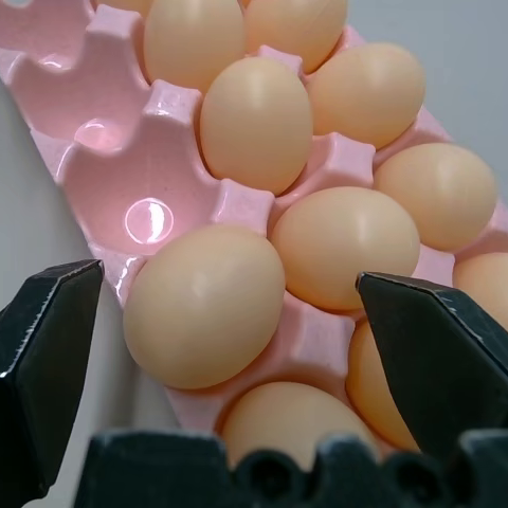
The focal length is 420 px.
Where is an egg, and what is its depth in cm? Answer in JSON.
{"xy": [256, 113], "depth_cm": 13.4}
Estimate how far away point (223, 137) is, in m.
0.14
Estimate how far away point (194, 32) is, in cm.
15.0
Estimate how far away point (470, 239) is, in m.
0.14
